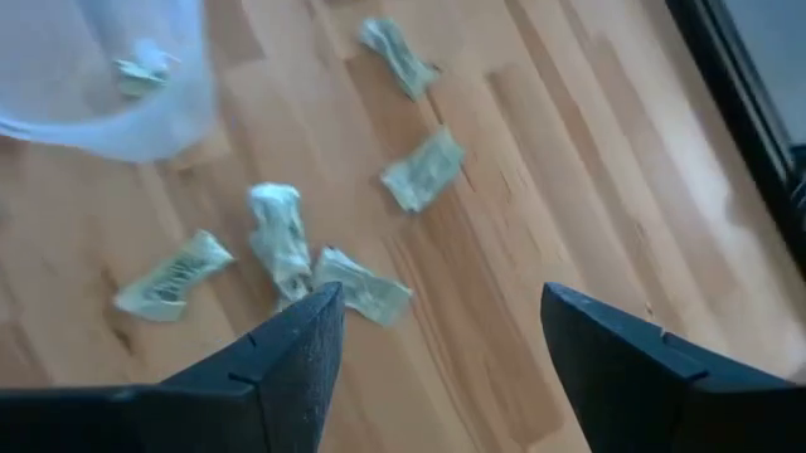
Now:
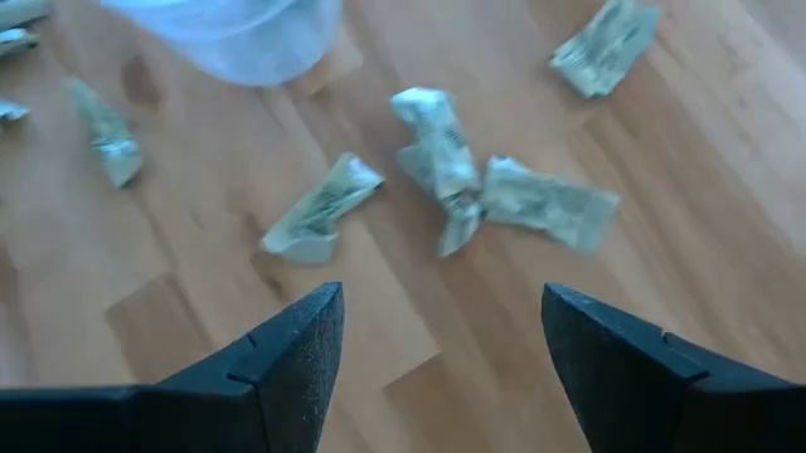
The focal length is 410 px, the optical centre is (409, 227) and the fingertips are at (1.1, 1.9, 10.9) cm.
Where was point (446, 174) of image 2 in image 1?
[285, 262]
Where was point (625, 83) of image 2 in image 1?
[434, 203]
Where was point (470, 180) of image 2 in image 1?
[303, 268]
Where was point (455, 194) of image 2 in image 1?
[289, 280]
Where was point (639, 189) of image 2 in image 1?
[430, 286]
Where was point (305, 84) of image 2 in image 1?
[175, 162]
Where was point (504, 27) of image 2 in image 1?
[351, 141]
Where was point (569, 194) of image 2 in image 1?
[377, 284]
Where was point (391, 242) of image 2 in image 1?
[234, 311]
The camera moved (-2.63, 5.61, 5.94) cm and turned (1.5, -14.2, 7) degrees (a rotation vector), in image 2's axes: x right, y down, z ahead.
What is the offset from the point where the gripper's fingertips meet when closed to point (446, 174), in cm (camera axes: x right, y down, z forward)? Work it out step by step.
In image 1: (285, 262)
Lens distortion: small
With the camera's turn undone = (285, 262) rotated by (-1.5, 14.2, -7) degrees = (395, 279)
Parallax in y = 279 - 174 = 105 px
Pixels from centre = 279 - 227 = 52 px
Depth = (focal length × move down - pixels from centre × move ahead) / parallax = (410 × 5.61 - 52 × 5.94) / 105 = (2300.1 - 308.88) / 105 = 1991.22 / 105 = 19.0 cm
Right of the camera = (x - centre x) × depth / focal length = (446 - 409) × 19.0 / 410 = 1.7 cm
Down from the camera = (y - centre y) × depth / focal length = (174 - 227) × 19.0 / 410 = -2.5 cm
From the fingertips = (right, down, depth) - fingertips = (1.7, -2.5, 19.0) - (1.1, 1.9, 10.9) = (0.6, -4.4, 8.1) cm
If I closed now, would that point be between the fingertips? no
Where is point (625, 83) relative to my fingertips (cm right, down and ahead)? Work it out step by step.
In image 1: (434, 203)
Lens distortion: small
With the camera's turn undone = (434, 203) rotated by (-1.5, 14.2, -7) degrees = (537, 204)
Parallax in y = 204 - 83 = 121 px
Pixels from centre = 204 - 227 = -23 px
Depth = (focal length × move down - pixels from centre × move ahead) / parallax = (410 × 5.61 - (-23) × 5.94) / 121 = (2300.1 - (-136.62)) / 121 = 2436.72 / 121 = 20.1 cm
Right of the camera ≈ 10.7 cm
Down from the camera ≈ -7.2 cm
From the fingertips = (right, down, depth) - fingertips = (10.7, -7.2, 20.1) - (1.1, 1.9, 10.9) = (9.6, -9.1, 9.2) cm
If I closed now, would that point be between the fingertips? no
